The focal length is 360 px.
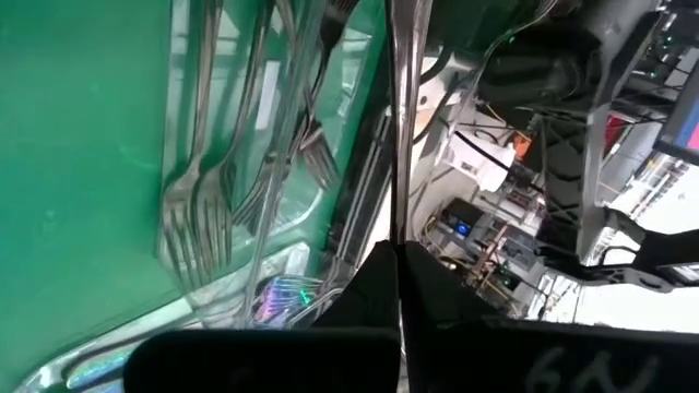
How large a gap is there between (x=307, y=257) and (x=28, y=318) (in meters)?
0.219

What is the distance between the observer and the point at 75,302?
0.189m

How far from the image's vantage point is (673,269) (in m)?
0.325

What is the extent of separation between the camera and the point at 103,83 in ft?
0.480

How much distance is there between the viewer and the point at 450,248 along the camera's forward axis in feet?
16.295

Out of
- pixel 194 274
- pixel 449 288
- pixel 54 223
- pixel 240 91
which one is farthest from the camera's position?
pixel 194 274

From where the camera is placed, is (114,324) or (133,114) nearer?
(133,114)

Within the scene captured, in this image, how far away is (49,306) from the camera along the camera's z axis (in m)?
0.178

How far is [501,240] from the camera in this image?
475.1 cm

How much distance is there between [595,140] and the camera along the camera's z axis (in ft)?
0.863

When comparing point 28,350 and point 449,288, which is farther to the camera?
point 28,350

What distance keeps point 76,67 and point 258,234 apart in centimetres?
16.0

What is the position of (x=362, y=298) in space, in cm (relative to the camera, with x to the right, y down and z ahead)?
(0.2, 2.0, 7.0)

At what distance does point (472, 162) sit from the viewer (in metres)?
3.429

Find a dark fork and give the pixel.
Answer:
(399,120)

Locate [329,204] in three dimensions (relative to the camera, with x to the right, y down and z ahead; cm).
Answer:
(-2.3, 0.5, 34.6)

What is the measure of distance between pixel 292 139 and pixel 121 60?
11.0 cm

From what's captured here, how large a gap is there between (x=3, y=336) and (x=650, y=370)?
0.794 feet
